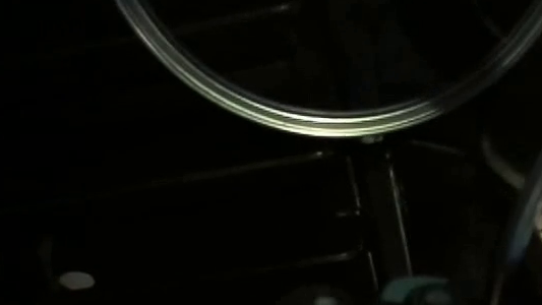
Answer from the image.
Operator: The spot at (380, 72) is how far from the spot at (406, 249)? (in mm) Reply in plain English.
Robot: A straight line from the spot at (406, 249) to the spot at (380, 72) would be 91mm long.
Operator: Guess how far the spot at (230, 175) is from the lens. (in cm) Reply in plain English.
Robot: From where the picture was taken, the spot at (230, 175) is about 36.4cm away.
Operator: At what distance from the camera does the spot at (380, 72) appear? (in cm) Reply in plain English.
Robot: The depth of the spot at (380, 72) is 33.4cm.
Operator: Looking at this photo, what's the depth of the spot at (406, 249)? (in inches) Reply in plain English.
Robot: The camera is separated from the spot at (406, 249) by 14.3in.
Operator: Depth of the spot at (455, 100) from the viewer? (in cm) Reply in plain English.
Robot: Along the camera's viewing axis, the spot at (455, 100) is 32.3cm out.
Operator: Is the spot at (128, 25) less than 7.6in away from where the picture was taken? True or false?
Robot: false
